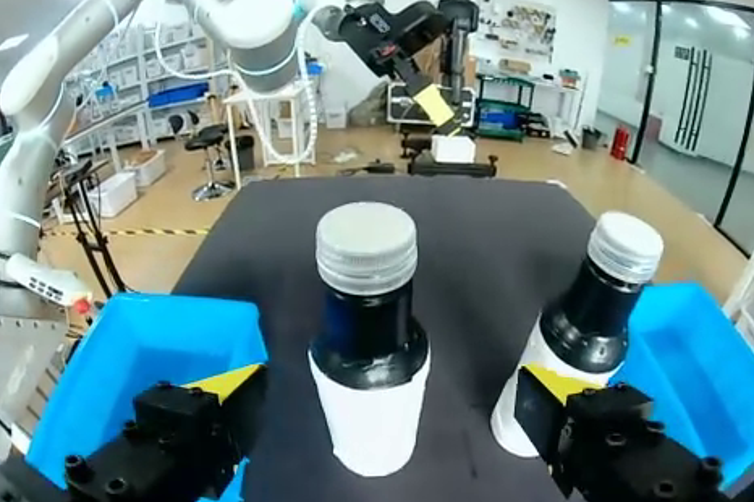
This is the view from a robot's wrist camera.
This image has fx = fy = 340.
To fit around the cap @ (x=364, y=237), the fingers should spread 1.5 inches.
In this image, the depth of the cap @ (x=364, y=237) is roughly 4.9 inches.
